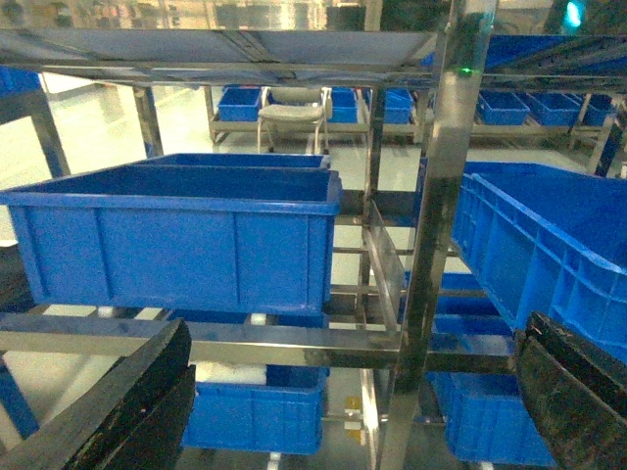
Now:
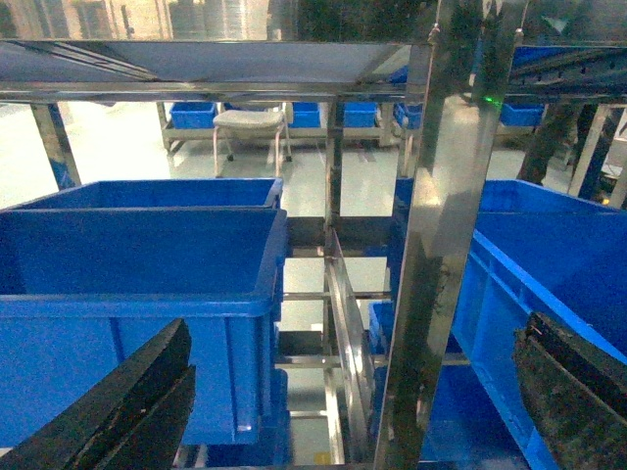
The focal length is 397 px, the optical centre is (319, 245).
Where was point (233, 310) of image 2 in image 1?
[313, 210]
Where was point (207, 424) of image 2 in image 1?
[285, 301]
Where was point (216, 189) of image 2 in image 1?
[273, 162]
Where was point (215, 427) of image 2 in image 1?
[290, 302]
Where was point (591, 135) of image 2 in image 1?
[606, 123]
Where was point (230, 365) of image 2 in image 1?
[306, 255]
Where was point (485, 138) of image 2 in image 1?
[476, 83]
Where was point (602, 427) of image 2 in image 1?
on the gripper
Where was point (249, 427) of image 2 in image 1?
[315, 304]
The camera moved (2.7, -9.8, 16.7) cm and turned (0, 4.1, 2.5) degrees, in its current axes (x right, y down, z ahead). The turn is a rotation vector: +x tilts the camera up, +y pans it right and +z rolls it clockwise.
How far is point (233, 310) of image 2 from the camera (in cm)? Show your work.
Match in image 1: (313, 210)
Lens distortion: small
With the camera's turn undone = (313, 210) rotated by (0, -4.1, -2.5) degrees = (283, 211)
Parallax in y = 211 − 310 = -99 px
Pixels from centre = 211 − 245 = -34 px
Depth = (focal length × move down − pixels from centre × move ahead) ÷ parallax = (397 × (-9.8) − (-34) × 16.7) ÷ (-99) = (-3890.6 − (-567.8)) ÷ (-99) = -3322.8 ÷ (-99) = 33.6 cm
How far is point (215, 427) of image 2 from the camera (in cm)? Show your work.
Match in image 1: (290, 302)
Lens distortion: small
With the camera's turn undone = (290, 302) rotated by (0, -4.1, -2.5) degrees = (264, 304)
Parallax in y = 304 − 427 = -123 px
Pixels from centre = 304 − 245 = 59 px
Depth = (focal length × move down − pixels from centre × move ahead) ÷ parallax = (397 × (-9.8) − 59 × 16.7) ÷ (-123) = (-3890.6 − 985.3) ÷ (-123) = -4875.9 ÷ (-123) = 39.6 cm
